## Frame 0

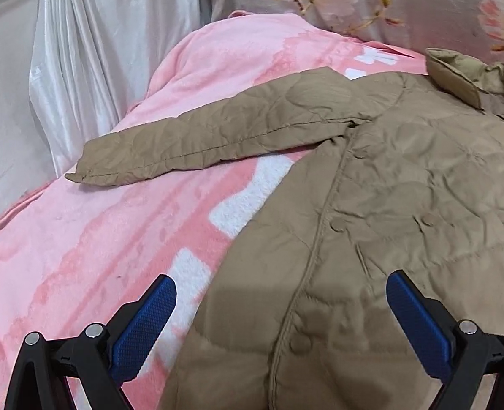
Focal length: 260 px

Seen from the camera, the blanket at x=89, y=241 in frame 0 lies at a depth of 252 mm.
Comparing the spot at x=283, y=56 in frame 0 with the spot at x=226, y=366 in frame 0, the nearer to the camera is the spot at x=226, y=366 in frame 0.
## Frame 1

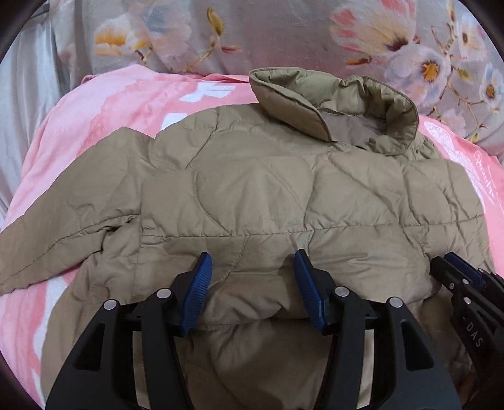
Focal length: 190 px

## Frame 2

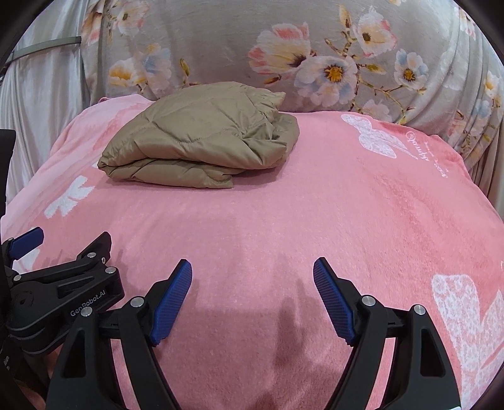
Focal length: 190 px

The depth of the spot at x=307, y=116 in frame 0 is 299 mm.
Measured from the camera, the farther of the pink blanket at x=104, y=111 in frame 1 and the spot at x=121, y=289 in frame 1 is the pink blanket at x=104, y=111 in frame 1.
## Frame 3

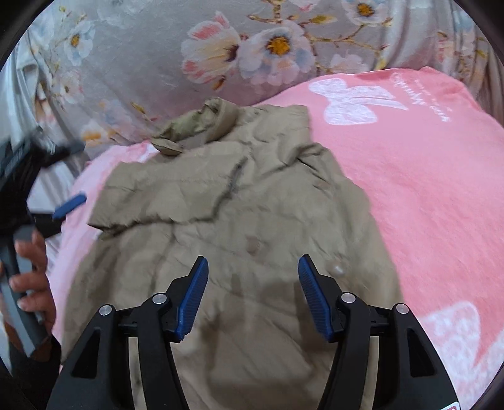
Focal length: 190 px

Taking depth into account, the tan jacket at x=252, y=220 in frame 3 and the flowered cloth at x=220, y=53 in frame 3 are 464 mm apart.
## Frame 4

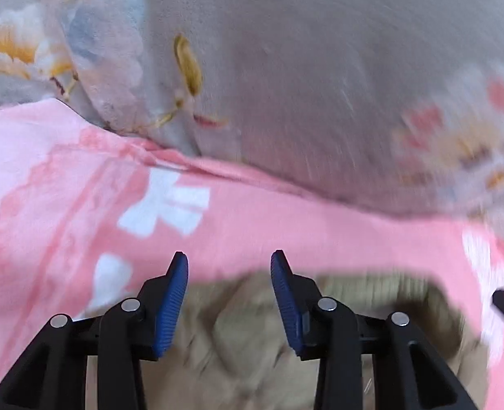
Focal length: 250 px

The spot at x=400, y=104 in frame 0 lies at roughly 298 mm from the camera.
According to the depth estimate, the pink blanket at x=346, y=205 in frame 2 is 222 mm from the camera.
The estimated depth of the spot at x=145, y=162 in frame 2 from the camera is 231 mm.
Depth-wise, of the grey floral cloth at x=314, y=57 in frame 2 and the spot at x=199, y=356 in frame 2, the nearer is the spot at x=199, y=356 in frame 2.
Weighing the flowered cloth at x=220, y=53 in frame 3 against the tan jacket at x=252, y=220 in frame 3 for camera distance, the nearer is the tan jacket.
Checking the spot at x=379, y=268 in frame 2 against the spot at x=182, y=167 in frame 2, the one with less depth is the spot at x=379, y=268 in frame 2.
